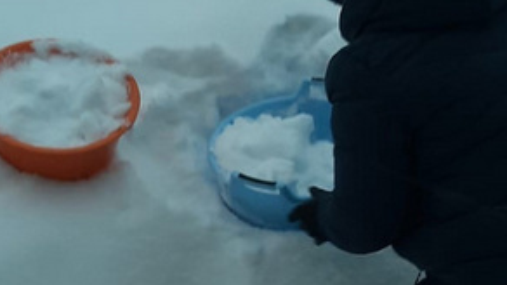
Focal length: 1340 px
Please tell me the depth of the orange bowl filled with snow as seen from the camera. (in meters) About 2.90 m.
From where this photo was taken, how far away is the blue bowl? (in meters) About 2.79 m.
Determine the distance from the orange bowl filled with snow at pixel column 54, row 106 to the blue bowl at pixel column 259, row 190. (in meters) About 0.48 m.
